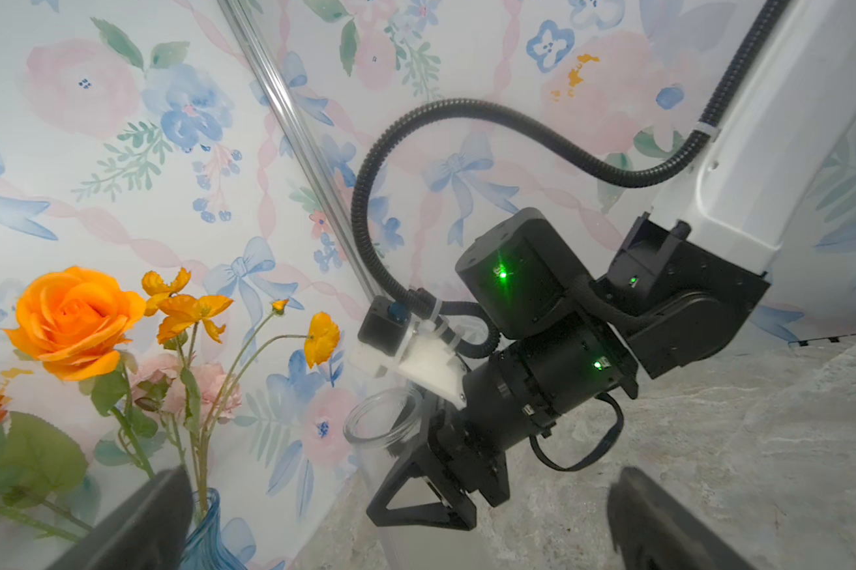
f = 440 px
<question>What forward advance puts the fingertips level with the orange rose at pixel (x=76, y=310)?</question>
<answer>0.176 meters</answer>
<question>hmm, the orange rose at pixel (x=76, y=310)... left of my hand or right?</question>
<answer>Left</answer>
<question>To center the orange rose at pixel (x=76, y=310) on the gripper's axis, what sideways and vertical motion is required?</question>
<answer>Left by 0.206 meters, then down by 0.077 meters</answer>
